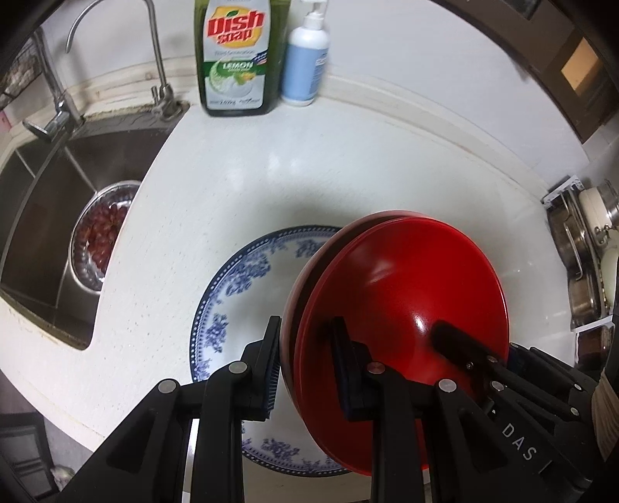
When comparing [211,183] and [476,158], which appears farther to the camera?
[476,158]

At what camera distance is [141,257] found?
18.7 cm

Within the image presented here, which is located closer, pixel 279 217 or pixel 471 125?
pixel 279 217

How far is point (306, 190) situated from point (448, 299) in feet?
0.582

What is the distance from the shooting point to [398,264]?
129mm

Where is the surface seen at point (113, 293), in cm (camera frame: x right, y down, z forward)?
(-18.2, 2.8, 16.9)

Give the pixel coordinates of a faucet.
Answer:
(155,58)

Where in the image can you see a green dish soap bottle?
(236,58)

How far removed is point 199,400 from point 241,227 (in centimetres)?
17.3

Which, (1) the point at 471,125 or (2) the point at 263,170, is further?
(1) the point at 471,125

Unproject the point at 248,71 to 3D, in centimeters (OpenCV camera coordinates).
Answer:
(-6.7, -22.2, 20.3)

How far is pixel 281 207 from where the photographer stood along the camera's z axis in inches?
9.10

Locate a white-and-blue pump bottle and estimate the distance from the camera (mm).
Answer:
(306, 66), 229 mm

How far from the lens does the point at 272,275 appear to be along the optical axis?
0.609 feet

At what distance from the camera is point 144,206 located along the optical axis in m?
0.205

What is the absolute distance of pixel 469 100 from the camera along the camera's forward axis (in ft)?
0.879

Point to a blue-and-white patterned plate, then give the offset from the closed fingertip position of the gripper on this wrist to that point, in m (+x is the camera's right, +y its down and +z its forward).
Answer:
(248,279), offset (-0.044, -0.023, 0.047)

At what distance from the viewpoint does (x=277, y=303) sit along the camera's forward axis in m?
0.184

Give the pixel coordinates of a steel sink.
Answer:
(58, 217)

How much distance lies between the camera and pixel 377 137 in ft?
1.001

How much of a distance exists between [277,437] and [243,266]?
0.440 ft

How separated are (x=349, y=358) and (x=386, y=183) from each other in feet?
0.808
